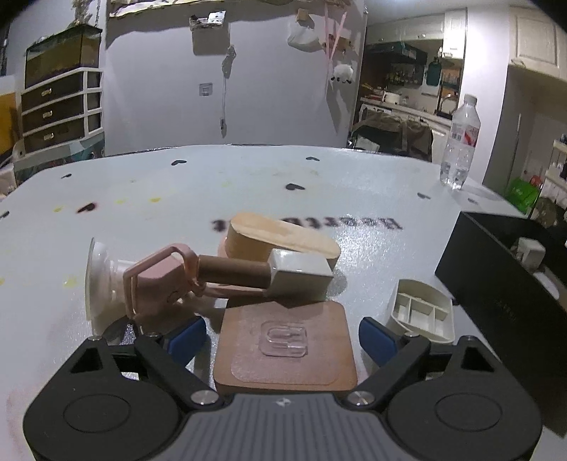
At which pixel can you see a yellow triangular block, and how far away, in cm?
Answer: The camera can't see the yellow triangular block from here.
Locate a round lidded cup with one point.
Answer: I can't spot any round lidded cup.
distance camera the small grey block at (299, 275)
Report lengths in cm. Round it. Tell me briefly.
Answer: Close to 16 cm.
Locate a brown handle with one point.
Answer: (235, 271)
